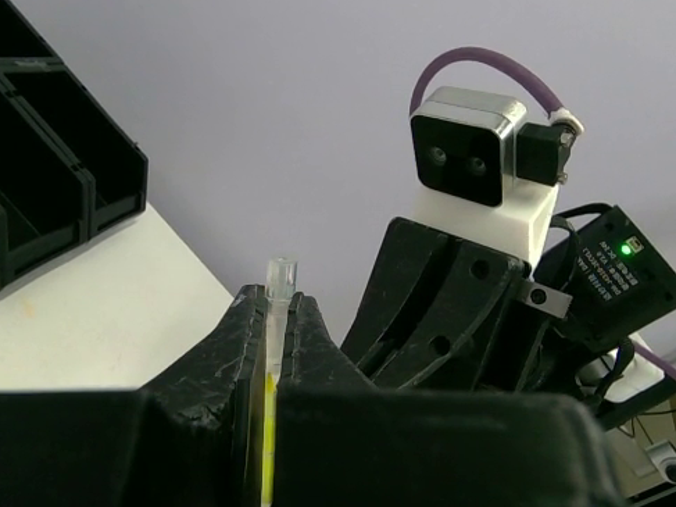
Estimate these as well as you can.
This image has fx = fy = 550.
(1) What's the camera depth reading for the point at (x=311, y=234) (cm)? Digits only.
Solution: 73.1
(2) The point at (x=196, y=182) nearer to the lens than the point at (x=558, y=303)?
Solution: no
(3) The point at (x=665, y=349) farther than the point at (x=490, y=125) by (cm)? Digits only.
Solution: 50.4
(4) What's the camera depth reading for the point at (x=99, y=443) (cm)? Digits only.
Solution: 3.4
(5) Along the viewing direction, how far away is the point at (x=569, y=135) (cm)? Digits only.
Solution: 21.8
